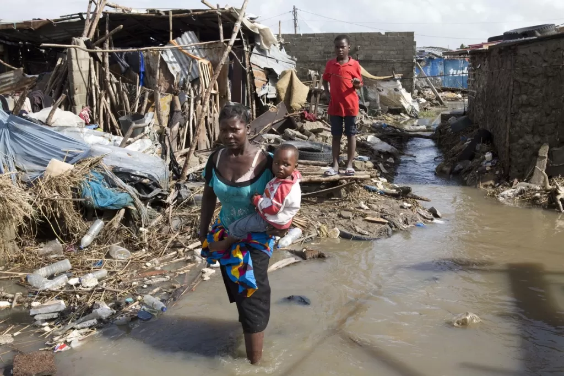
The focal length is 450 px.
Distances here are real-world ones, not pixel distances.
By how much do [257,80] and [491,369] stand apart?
8.19 metres

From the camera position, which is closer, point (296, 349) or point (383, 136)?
point (296, 349)

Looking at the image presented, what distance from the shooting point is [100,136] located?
659cm

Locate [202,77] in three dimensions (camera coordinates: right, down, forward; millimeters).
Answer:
(-1600, -2226, 9117)

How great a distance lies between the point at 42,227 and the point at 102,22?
602 centimetres

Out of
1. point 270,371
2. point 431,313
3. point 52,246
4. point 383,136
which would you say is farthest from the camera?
point 383,136

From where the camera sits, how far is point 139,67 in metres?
9.30

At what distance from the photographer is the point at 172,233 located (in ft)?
17.7

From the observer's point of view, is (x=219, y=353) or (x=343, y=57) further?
(x=343, y=57)

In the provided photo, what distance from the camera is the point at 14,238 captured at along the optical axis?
15.8 ft

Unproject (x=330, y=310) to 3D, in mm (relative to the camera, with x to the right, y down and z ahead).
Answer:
(411, 1048, 3869)

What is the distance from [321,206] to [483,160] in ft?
12.7

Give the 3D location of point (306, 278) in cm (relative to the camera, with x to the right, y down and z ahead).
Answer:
(24, 90, 450)

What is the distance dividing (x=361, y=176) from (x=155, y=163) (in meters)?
2.80

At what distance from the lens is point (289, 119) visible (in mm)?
10289

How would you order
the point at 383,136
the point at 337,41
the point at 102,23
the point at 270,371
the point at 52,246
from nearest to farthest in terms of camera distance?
1. the point at 270,371
2. the point at 52,246
3. the point at 337,41
4. the point at 102,23
5. the point at 383,136

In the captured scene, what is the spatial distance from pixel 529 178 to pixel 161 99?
6.68 metres

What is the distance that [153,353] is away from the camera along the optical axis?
10.8ft

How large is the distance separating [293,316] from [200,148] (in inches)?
231

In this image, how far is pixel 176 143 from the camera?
8375 mm

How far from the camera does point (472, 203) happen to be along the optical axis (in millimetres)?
7070

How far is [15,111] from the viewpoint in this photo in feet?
18.2

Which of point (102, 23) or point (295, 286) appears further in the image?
point (102, 23)
